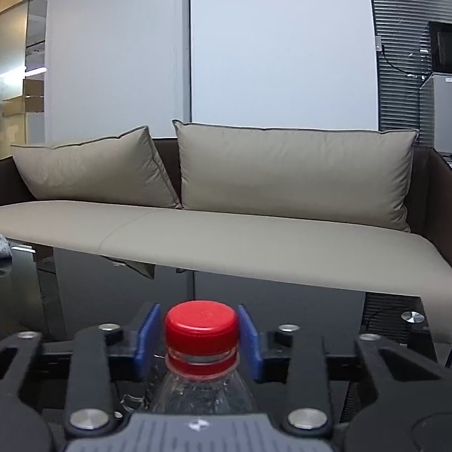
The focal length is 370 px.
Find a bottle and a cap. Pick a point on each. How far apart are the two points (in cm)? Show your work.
Bottle: at (192, 369), depth ≈ 12.4 cm
Cap: at (200, 328), depth ≈ 11.8 cm
Gap in the image plane ≈ 1.7 cm
Depth gap = 12.4 − 11.8 = 0.6 cm
Distance = √(gap in the image plane² + depth gap²) = √(1.7² + 0.6²) = 1.8 cm
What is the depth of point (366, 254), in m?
0.96
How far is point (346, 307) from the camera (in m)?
0.57
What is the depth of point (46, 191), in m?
1.82
